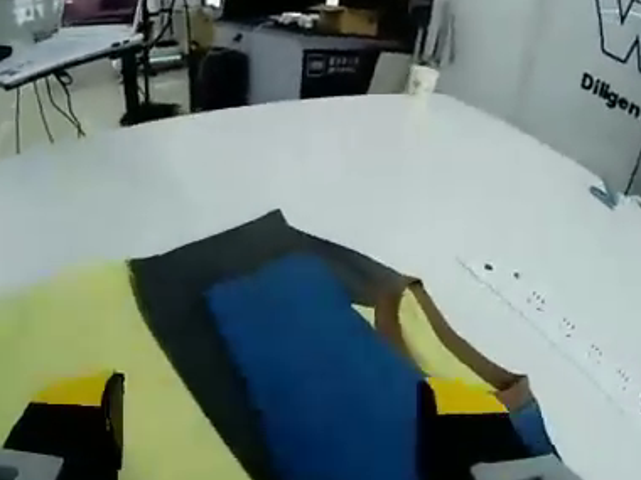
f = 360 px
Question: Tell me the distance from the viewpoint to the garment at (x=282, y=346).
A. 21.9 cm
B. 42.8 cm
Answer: A. 21.9 cm

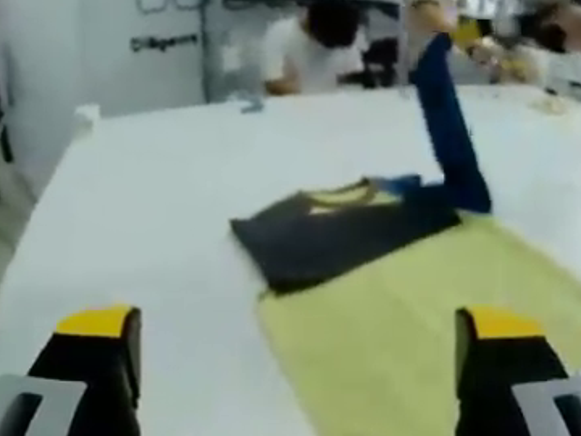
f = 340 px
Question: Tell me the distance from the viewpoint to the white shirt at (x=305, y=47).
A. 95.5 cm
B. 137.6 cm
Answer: B. 137.6 cm

